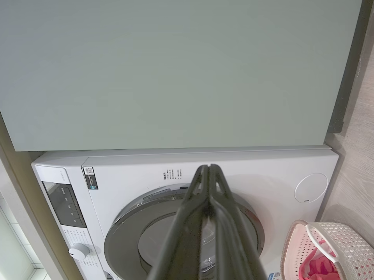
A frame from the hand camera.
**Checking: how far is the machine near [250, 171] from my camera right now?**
52.0 centimeters.

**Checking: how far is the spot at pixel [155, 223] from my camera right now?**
55.9 centimeters.

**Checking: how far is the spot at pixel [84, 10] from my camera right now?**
39.9 centimeters.

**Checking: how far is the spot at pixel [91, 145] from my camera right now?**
49.2 centimeters.

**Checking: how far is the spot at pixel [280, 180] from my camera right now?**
53.7 centimeters.

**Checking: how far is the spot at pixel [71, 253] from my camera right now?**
60.3 centimeters.

